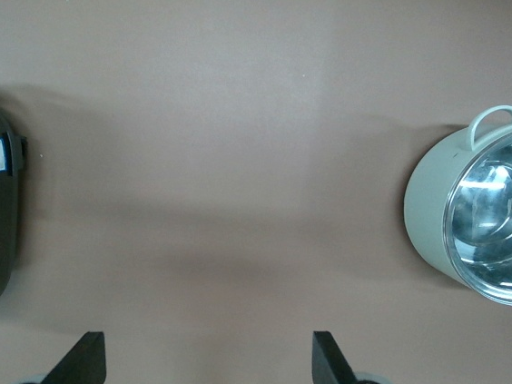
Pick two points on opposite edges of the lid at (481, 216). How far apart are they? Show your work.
Actual size ≈ 18.7 cm
Endpoints: (481, 152), (481, 292)
Size in pixels = 292 - 152 = 140 px
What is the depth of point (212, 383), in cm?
64.2
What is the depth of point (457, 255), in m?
0.459
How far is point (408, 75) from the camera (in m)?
0.541
